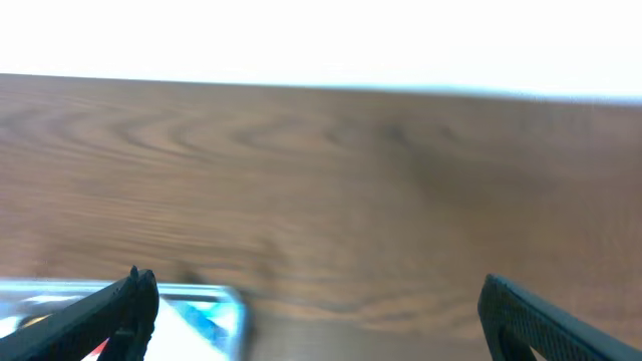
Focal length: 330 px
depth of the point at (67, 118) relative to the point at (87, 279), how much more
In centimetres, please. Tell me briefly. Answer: Looks like 10.5cm.
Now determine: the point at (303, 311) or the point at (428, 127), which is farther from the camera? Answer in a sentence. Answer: That's the point at (428, 127).
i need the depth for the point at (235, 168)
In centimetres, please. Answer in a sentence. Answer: It's roughly 47.4cm from the lens.
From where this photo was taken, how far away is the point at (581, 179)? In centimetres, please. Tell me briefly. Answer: 43.3cm, roughly.
